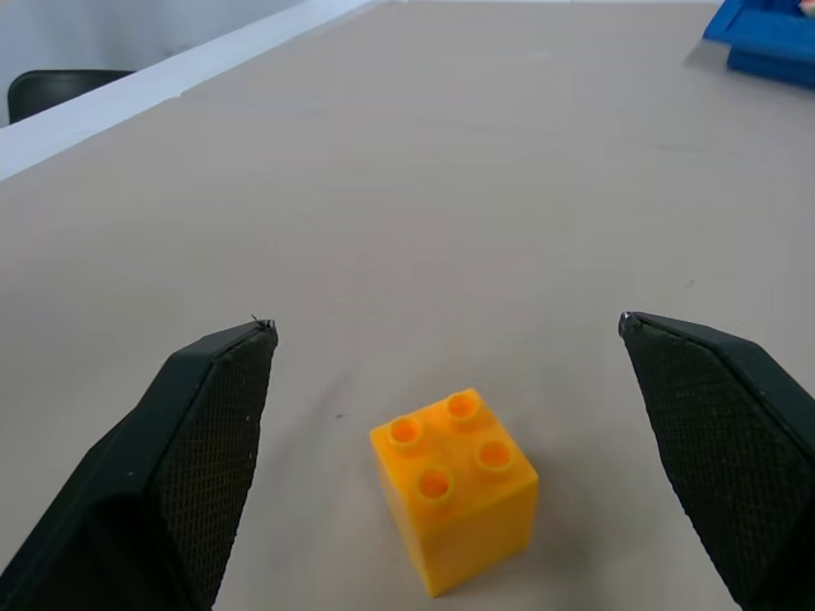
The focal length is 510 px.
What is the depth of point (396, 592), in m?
0.122
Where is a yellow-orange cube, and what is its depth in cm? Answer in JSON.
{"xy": [455, 489], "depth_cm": 10.9}
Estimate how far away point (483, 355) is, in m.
0.167
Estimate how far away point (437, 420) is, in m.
0.123
